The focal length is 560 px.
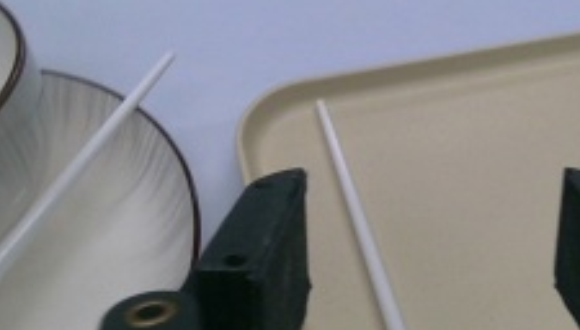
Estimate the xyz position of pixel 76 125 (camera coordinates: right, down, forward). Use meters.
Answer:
(-0.077, -0.014, 0.221)

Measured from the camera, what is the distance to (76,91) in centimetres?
22.2

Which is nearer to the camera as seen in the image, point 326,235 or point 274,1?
point 326,235

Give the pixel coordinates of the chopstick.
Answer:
(372, 259)

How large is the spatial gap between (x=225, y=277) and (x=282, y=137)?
165 millimetres

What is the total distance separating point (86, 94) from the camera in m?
0.220

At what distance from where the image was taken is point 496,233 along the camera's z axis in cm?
19.7

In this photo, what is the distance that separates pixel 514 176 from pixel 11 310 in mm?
183

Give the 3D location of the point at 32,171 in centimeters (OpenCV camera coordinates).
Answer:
(-7.2, 0.2, 17.2)

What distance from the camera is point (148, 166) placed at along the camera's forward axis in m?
0.206

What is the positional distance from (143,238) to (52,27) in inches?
6.24

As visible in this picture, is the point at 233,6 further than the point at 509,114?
Yes

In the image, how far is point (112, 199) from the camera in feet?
0.690

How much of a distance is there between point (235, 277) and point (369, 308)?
117 millimetres

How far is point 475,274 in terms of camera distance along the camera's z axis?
7.32 inches

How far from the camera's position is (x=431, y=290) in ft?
0.601

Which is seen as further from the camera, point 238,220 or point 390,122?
point 390,122

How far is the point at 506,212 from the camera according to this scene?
203 mm
